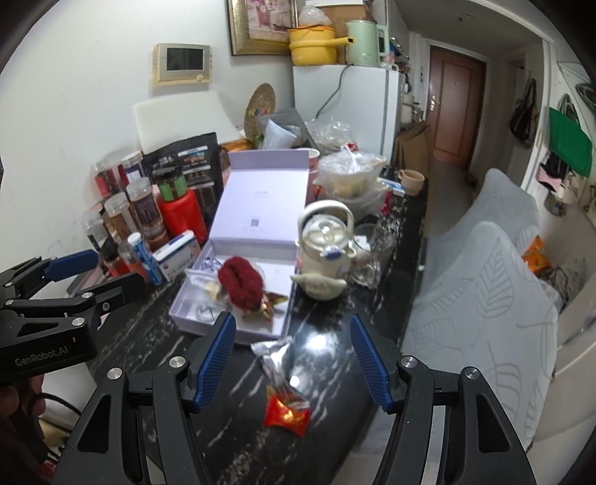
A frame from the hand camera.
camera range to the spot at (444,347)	0.329 metres
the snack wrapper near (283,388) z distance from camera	0.300 metres
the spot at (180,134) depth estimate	0.594 metres
